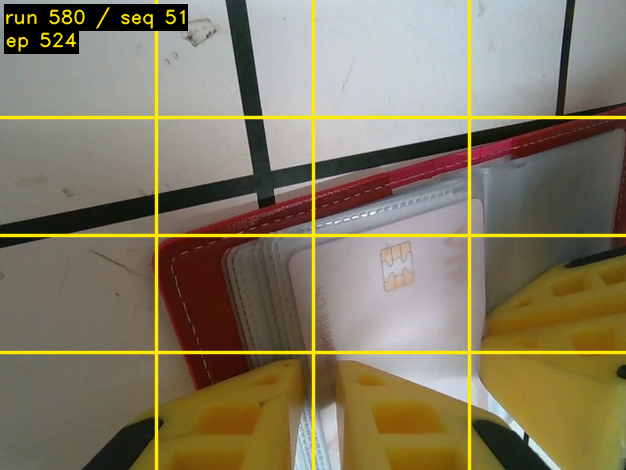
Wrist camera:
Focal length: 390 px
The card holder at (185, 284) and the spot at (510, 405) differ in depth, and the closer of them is the card holder at (185, 284).
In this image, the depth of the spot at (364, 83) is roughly 3.5 inches.
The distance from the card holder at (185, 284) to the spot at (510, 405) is 3.6 inches.
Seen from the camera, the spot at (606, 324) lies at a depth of 3.6 inches.
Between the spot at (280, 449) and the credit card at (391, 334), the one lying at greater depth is the credit card at (391, 334).
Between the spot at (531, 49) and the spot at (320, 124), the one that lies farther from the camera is the spot at (531, 49).
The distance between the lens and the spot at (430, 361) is 4.2 inches.
